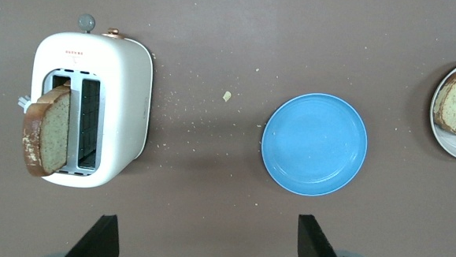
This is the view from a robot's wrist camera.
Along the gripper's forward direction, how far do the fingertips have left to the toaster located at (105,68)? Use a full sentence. The forward offset of the toaster located at (105,68) from the gripper's fingertips along the gripper's pointing direction is 0.259 m.
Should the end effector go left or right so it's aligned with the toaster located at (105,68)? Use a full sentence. Measured against the claw, the toaster located at (105,68) lies left.
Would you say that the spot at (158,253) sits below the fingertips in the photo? Yes.
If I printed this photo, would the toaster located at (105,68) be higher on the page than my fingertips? Yes.
